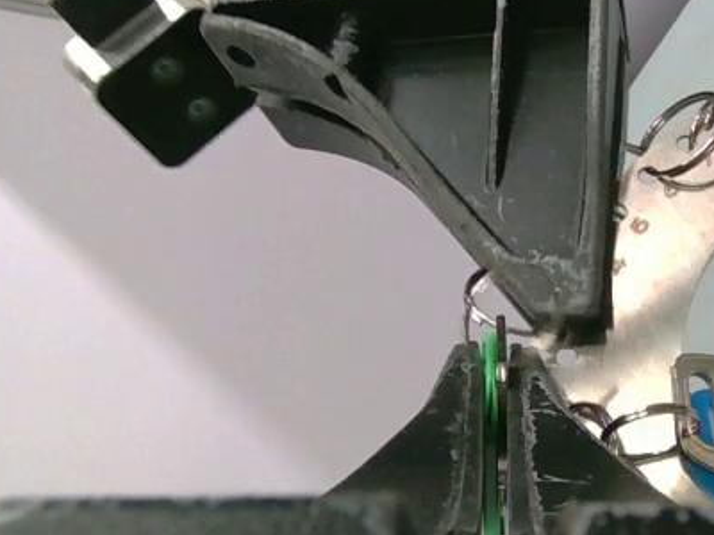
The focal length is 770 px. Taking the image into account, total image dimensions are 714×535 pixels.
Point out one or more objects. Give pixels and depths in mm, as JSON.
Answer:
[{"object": "green key tag", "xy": [489, 407], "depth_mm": 109}]

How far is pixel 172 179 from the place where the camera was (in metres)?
0.837

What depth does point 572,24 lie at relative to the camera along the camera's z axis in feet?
0.548

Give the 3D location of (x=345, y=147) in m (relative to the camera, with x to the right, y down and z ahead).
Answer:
(-0.002, -0.033, 0.215)

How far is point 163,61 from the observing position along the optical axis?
23.3 centimetres

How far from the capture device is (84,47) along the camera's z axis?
8.96 inches

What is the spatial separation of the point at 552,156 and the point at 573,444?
0.081 metres

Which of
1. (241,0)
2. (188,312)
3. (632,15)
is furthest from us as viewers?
(632,15)

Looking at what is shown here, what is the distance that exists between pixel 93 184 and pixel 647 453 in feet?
2.510

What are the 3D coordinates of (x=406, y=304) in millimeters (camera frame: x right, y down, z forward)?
(54, 38, 807)

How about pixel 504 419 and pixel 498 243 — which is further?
pixel 498 243

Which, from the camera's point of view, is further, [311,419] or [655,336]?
[311,419]

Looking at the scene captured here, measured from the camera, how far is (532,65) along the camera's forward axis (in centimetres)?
16.7

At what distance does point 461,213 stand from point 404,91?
39 millimetres

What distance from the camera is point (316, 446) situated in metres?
0.730

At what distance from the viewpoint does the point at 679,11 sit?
2.710ft

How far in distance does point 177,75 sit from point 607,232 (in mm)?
143

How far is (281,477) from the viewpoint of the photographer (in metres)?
0.714
